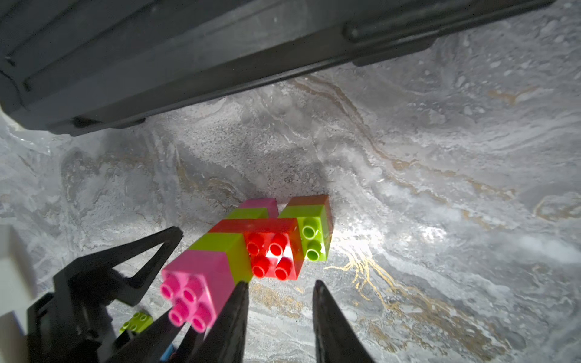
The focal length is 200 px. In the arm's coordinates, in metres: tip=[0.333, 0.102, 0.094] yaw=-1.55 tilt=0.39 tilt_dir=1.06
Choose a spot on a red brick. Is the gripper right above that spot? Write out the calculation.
Red brick: pixel (272, 251)
Spot straight below the gripper: (302, 248)
Offset right in the image ≈ -0.016 m
Offset up in the image ≈ 0.000 m
Image right, in the arm's axes = (cos(yaw), sin(yaw)) = (cos(-1.55), sin(-1.55)) = (0.021, -1.000)
Image up, in the arm's axes = (-sin(yaw), cos(yaw)) = (1.000, 0.021)
Move = offset right × image right + offset up × image up = -0.016 × (0.021, -1.000) + 0.000 × (1.000, 0.021) = (0.000, 0.016) m
New position = tip + move = (0.333, 0.102) + (0.000, 0.016) = (0.333, 0.118) m
Distance to move = √(0.000² + 0.016²) = 0.016 m
Lined up (within 0.02 m)? 0.016 < 0.02, so yes
